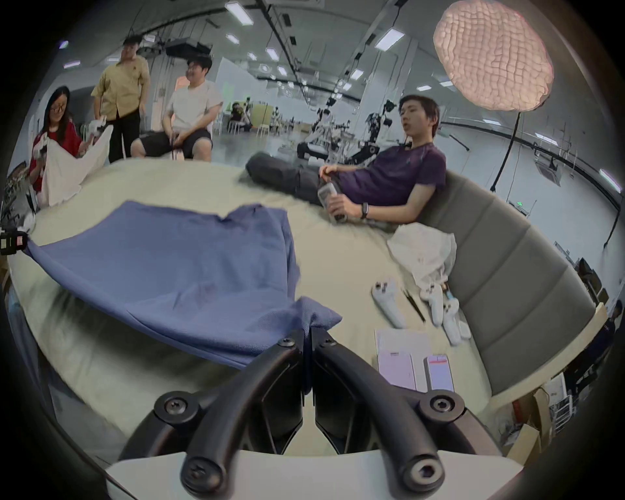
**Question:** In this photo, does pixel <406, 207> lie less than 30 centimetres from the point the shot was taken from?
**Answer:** nope

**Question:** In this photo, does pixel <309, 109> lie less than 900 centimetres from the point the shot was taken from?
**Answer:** yep

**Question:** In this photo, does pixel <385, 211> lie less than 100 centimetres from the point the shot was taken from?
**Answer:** yep

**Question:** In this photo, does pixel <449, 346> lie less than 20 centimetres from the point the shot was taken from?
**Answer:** nope

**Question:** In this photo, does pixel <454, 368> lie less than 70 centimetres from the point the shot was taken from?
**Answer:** yep

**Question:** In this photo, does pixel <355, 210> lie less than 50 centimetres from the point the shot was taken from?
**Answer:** nope

